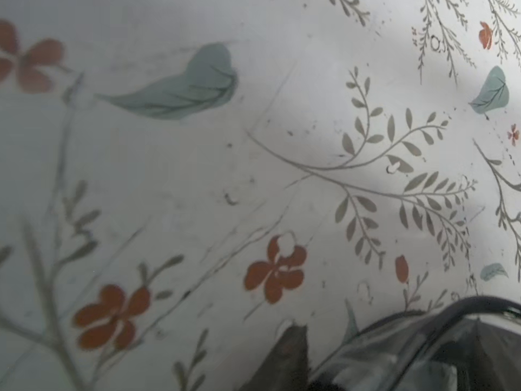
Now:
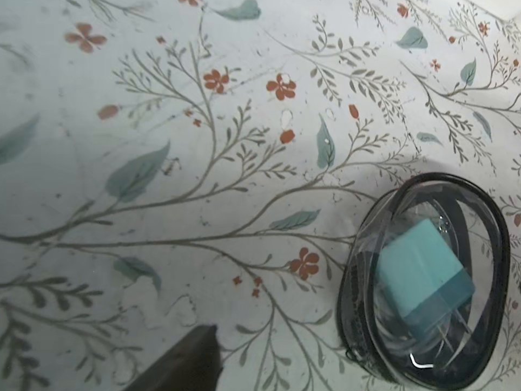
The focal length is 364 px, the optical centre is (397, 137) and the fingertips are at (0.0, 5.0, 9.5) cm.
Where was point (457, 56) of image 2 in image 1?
out of view
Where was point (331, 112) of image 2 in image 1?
[366, 287]
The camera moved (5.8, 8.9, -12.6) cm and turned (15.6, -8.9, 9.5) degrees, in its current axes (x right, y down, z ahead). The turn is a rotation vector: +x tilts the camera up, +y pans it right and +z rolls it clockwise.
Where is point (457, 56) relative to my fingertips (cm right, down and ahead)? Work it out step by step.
In image 1: out of view, so can't triangulate
Depth by eye ~ 31.1 cm
Right of the camera ~ 5.1 cm
Down from the camera ~ -6.5 cm
Offset = (right, down, depth) - fingertips = (5.1, -6.5, 31.1) - (0.0, 5.0, 9.5) = (5.1, -11.5, 21.6) cm
Between the fingers? no
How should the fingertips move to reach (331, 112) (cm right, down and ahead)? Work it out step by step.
In image 1: (366, 287)
Lens distortion: small
With the camera's turn undone = (366, 287) rotated by (-15.6, 8.9, -9.5) degrees = (461, 421)
Shift in y = 421 - 112 = 309 px
Pixels from centre = 421 - 137 = 284 px
Depth = (focal length * move down - pixels from centre * move ahead) / shift = (364 * 8.9 - 284 * (-12.6)) / 309 = (3239.6 - (-3578.4)) / 309 = 6818 / 309 = 22.1 cm
Right of the camera = (x - centre x) * depth / focal length = (331 - 397) * 22.1 / 364 = -4.0 cm
Down from the camera = (y - centre y) * depth / focal length = (112 - 137) * 22.1 / 364 = -1.5 cm
Offset = (right, down, depth) - fingertips = (-4.0, -1.5, 22.1) - (0.0, 5.0, 9.5) = (-4.0, -6.5, 12.6) cm
Between the fingers? no
